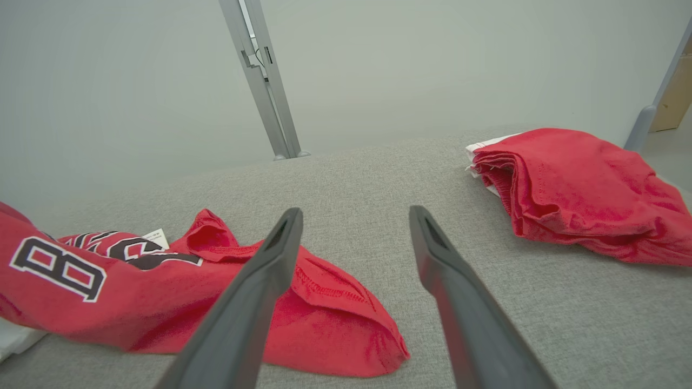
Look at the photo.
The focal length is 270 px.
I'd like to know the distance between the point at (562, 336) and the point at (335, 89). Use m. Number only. 0.606
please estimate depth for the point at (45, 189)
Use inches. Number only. 31.2
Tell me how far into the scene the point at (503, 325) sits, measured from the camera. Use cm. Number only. 6.2
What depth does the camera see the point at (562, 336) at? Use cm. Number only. 16.2
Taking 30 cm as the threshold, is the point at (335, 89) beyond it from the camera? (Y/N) Y
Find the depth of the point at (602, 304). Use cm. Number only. 17.3
